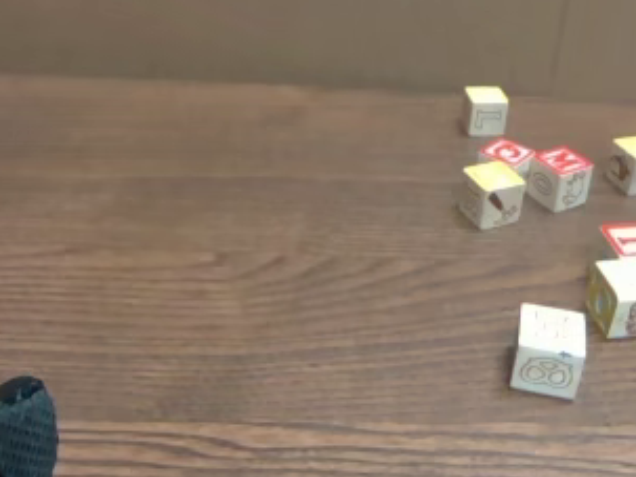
[request] The red-bordered white cube @ [561, 167] — depth? A rough figure will do.
[reply] 18 inches, roughly.
[request] Is the breadth of the red-bordered white cube @ [561, 167] smaller than 4 inches? Yes or no?
[reply] Yes
